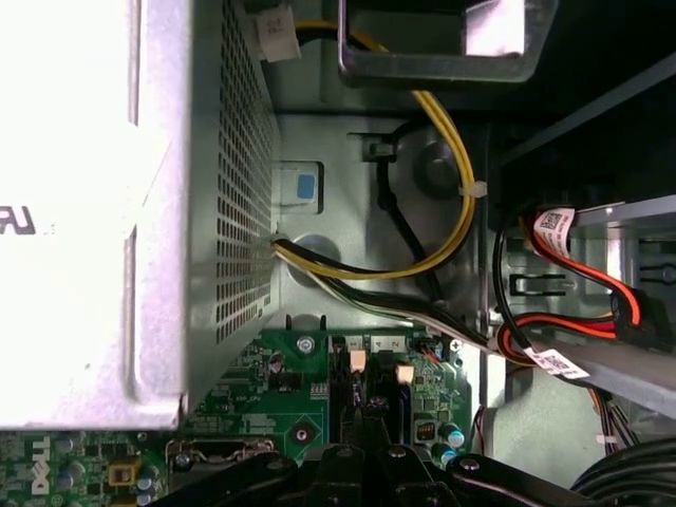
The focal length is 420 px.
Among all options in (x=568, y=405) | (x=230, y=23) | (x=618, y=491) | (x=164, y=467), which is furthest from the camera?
(x=568, y=405)

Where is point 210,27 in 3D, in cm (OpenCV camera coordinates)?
(-2.1, -3.9, 7.0)

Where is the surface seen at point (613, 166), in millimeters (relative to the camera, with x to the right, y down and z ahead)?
(87, -29, 130)

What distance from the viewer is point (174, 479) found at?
0.194 metres

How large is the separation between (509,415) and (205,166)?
8.45 inches

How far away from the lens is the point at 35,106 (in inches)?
2.27

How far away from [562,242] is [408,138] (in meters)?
0.099

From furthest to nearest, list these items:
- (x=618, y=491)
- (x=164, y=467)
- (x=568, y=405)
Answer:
(x=568, y=405) > (x=164, y=467) > (x=618, y=491)

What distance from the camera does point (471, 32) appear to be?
0.067 metres

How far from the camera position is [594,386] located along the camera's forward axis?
13.7 cm

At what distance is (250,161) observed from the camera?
11.9cm

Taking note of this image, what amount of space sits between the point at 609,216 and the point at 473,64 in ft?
0.320

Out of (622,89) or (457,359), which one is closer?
(622,89)

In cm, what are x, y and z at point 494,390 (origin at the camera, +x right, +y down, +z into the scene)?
(8.0, 6.6, 21.1)

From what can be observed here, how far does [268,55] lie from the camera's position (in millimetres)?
128

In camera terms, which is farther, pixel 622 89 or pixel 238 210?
pixel 622 89

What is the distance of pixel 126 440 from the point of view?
0.196m

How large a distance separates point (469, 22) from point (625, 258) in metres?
0.200

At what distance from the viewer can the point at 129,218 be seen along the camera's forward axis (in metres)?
0.058

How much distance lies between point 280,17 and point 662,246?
218 mm

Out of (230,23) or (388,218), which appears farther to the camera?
(388,218)

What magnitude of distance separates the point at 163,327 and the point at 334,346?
14.6cm

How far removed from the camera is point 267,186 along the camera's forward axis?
0.159m
